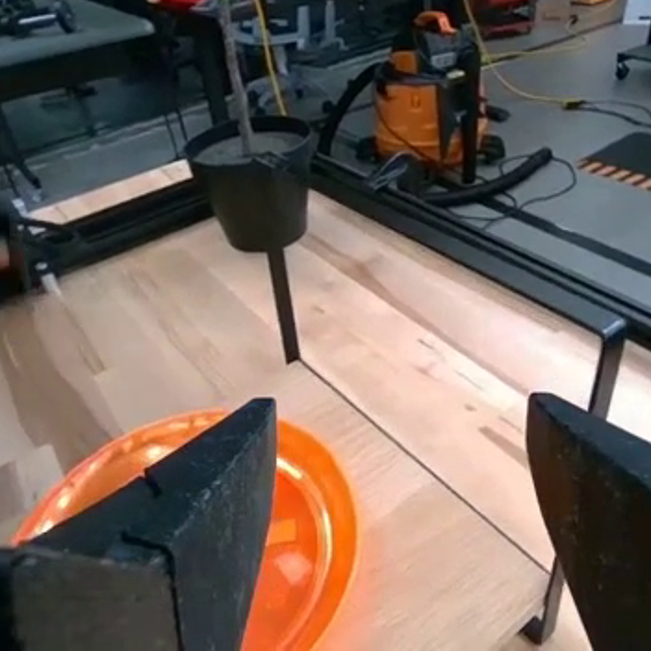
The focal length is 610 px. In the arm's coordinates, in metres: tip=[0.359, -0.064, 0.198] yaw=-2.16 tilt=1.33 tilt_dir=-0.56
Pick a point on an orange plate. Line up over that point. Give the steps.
Orange plate: at (306, 494)
Spot straight below the gripper: below the picture
Offset right in the picture ≈ -0.050 m
Offset up in the picture ≈ 0.111 m
Picture right, in the arm's axes = (cos(yaw), sin(yaw)) = (cos(-2.16), sin(-2.16)) = (-0.556, -0.831)
Picture up, in the arm's axes = (-sin(yaw), cos(yaw)) = (0.831, -0.556)
Move = offset right × picture right + offset up × picture up = -0.050 × (-0.556, -0.831) + 0.111 × (0.831, -0.556) = (0.120, -0.020) m
Goal = tip + move = (0.359, -0.064) + (0.120, -0.020) = (0.479, -0.084) m
Length of the move = √(0.120² + (-0.020)²) = 0.122 m
Lined up before moving (within 0.02 m)? 0.122 ≥ 0.02, so no
